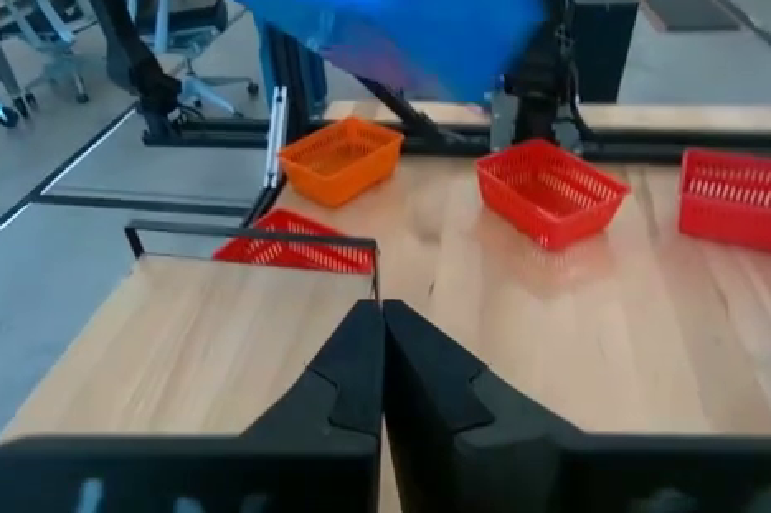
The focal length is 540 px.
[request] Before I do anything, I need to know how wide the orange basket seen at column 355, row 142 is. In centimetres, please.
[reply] Roughly 16.4 centimeters.
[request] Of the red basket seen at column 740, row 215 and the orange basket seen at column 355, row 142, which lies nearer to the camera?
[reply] The red basket is in front.
